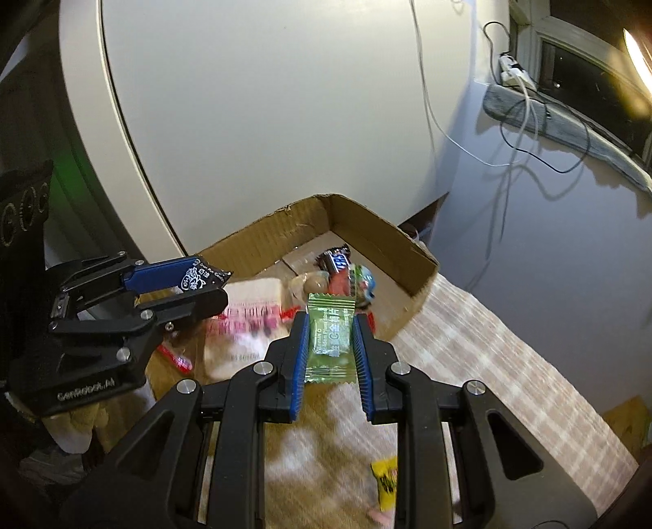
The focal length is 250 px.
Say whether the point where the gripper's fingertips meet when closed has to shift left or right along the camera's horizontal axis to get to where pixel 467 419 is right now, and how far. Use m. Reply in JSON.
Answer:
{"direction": "right", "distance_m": 0.040}

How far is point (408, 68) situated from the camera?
29.2 centimetres

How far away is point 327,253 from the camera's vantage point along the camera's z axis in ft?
0.903

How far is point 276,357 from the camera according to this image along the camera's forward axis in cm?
8.6

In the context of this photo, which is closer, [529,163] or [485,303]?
[529,163]

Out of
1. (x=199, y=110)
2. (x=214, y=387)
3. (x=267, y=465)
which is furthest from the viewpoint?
(x=199, y=110)

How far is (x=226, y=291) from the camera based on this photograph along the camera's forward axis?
0.751 ft

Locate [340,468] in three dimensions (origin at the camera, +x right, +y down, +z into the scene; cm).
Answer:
(1.1, 17.1, 14.6)

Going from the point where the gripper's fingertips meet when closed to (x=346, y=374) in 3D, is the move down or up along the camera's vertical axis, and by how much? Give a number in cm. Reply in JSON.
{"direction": "down", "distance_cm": 2.1}

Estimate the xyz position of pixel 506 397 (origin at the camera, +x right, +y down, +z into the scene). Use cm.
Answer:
(17.1, 13.5, 16.4)

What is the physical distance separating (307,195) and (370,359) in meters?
0.277

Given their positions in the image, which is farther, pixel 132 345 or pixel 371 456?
pixel 371 456

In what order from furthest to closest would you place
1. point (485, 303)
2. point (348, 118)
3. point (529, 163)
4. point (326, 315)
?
point (485, 303)
point (529, 163)
point (348, 118)
point (326, 315)

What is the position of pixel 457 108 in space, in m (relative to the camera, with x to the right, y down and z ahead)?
(0.289, -0.329, 0.430)

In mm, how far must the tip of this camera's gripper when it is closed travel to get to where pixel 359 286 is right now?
104

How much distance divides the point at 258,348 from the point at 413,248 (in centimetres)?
16.4

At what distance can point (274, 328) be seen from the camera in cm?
20.3

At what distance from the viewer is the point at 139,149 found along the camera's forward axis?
0.526 ft

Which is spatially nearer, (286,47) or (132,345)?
(132,345)

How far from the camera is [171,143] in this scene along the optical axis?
7.07 inches

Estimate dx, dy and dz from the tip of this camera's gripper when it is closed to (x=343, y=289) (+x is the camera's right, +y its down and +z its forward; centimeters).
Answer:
(1.4, -0.6, 10.0)

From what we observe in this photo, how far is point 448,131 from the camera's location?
45.5 cm

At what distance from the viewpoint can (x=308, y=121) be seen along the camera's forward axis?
0.856ft

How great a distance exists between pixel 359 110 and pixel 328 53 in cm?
9.8

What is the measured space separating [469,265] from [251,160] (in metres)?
0.687

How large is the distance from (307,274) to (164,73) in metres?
0.250

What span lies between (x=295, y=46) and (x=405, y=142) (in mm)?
265
